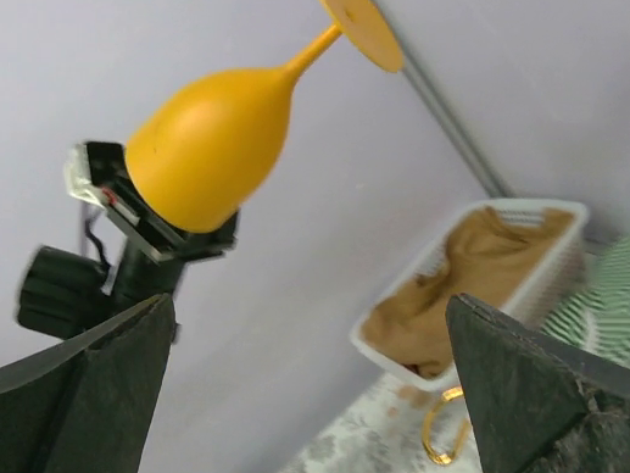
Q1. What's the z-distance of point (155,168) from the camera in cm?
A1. 28.8 centimetres.

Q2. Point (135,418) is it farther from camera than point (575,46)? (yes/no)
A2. No.

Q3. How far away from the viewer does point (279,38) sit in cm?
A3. 72.9 centimetres.

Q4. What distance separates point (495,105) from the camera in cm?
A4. 69.7 centimetres.

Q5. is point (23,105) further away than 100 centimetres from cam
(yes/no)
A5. No.

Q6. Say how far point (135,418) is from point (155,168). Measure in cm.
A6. 19.8 centimetres.

